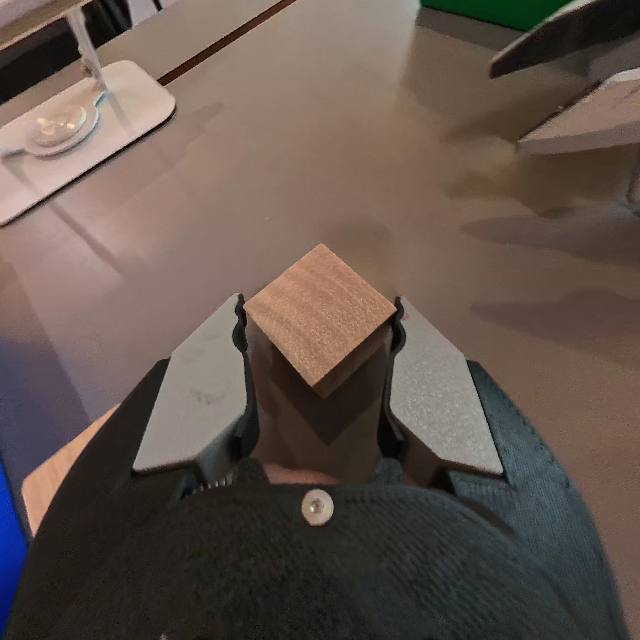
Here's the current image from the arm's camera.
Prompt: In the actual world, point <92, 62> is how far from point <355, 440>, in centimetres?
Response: That's roughly 44.1 cm.

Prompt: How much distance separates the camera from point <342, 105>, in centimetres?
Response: Depth: 25.1 cm.

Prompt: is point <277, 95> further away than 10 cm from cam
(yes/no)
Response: yes

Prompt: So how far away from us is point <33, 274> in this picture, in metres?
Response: I'd say 0.229 m.

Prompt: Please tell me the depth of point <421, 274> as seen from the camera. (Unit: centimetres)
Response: Looks like 17.6 cm.

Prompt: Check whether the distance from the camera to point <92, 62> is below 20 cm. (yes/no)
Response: no

